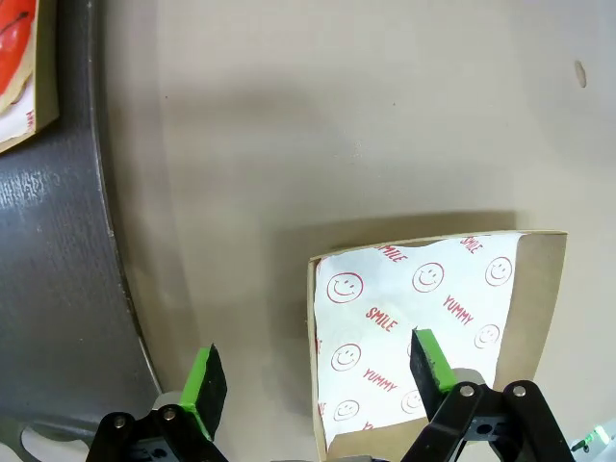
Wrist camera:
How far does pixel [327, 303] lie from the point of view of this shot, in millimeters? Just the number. 168
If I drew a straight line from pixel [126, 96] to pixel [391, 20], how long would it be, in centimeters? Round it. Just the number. 13
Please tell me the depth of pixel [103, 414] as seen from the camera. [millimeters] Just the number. 191
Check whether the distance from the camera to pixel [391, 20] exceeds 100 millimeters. Yes
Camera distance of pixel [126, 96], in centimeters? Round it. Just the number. 14
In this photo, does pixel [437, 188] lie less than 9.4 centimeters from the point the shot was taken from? No
